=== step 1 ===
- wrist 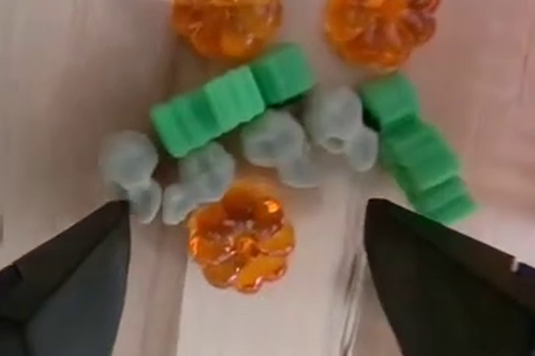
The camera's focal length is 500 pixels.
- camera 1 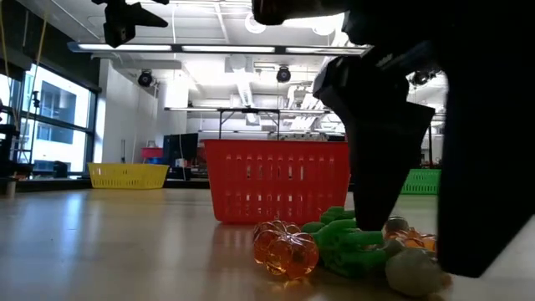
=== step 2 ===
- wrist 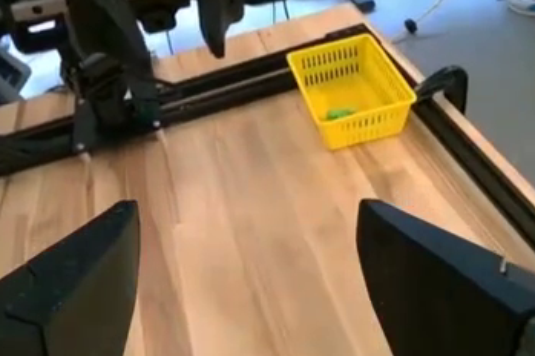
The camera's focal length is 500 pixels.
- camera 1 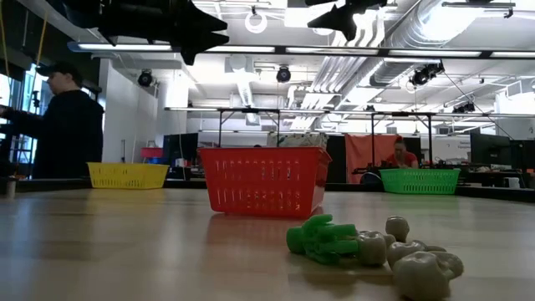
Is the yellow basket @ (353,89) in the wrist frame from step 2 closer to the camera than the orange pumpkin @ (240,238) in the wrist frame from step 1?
no
